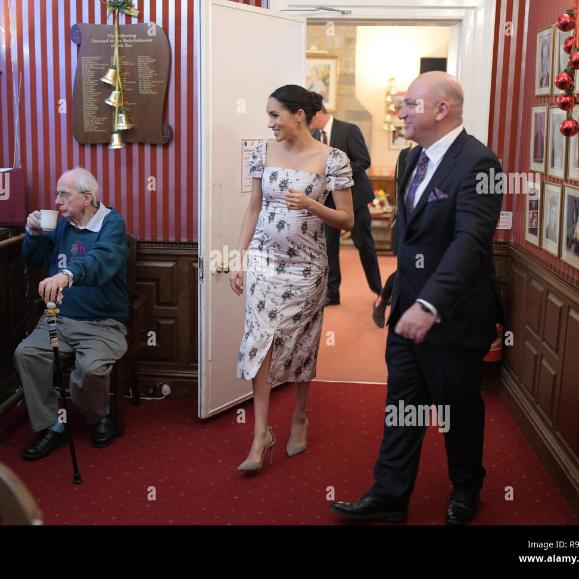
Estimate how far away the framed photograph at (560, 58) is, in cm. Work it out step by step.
Edges: (563, 31), (556, 95)
Actual span ≈ 30.3 cm
Apparent span = √((563 - 556)² + (95 - 31)²) = 64 px
Focal length ≈ 790 px
Depth = focal length × actual span / apparent span = 790 × 30.3 / 64 = 374.0 cm
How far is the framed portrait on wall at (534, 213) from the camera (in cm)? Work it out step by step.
Edges: (534, 173), (532, 244)
Actual span ≈ 37.4 cm
Apparent span = √((534 - 532)² + (244 - 173)²) = 71 px
Depth = focal length × actual span / apparent span = 790 × 37.4 / 71 = 416.1 cm
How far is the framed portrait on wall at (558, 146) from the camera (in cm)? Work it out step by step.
Edges: (558, 107), (555, 178)
Actual span ≈ 33.5 cm
Apparent span = √((558 - 555)² + (178 - 107)²) = 71 px
Depth = focal length × actual span / apparent span = 790 × 33.5 / 71 = 372.7 cm
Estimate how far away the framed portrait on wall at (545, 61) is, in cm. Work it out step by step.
Edges: (545, 28), (542, 96)
Actual span ≈ 34.7 cm
Apparent span = √((545 - 542)² + (96 - 28)²) = 68 px
Depth = focal length × actual span / apparent span = 790 × 34.7 / 68 = 403.1 cm
